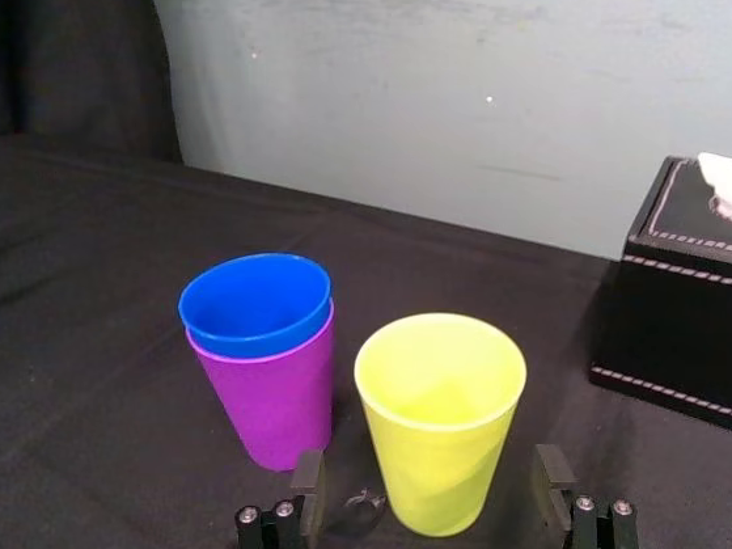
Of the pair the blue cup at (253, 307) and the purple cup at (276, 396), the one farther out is the blue cup.
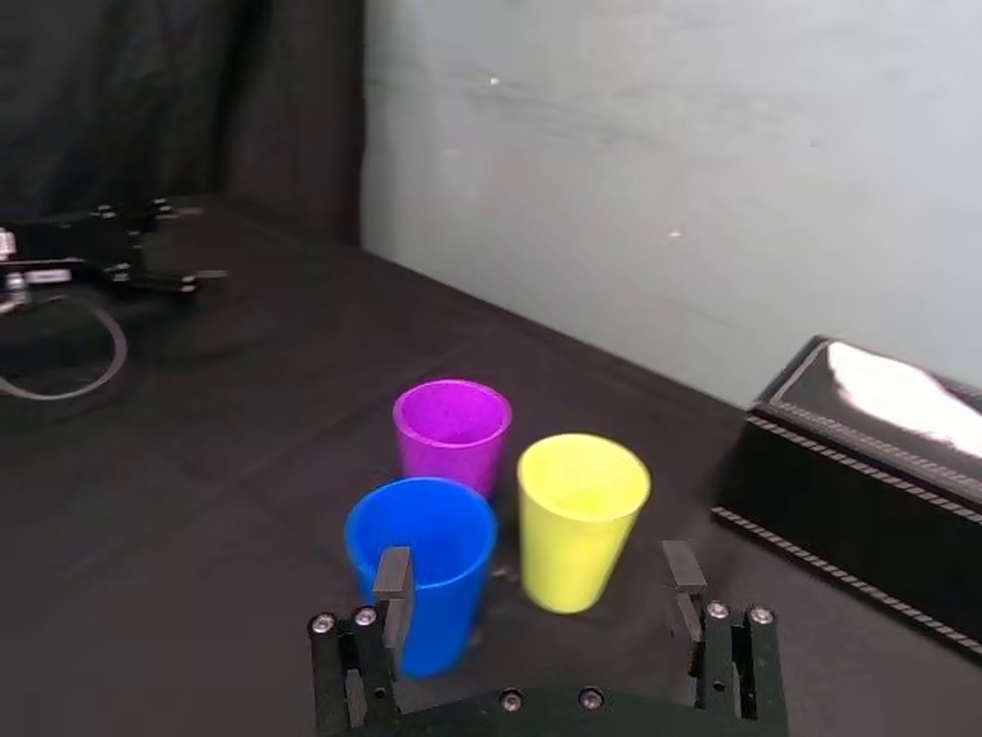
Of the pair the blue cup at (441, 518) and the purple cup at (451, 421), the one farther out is the purple cup.
